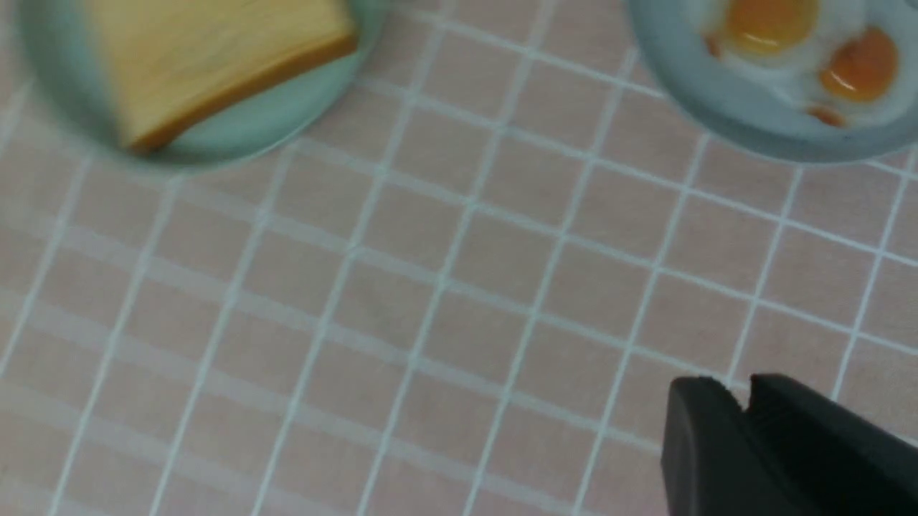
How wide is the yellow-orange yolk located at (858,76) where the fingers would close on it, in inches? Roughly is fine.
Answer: 1 inch.
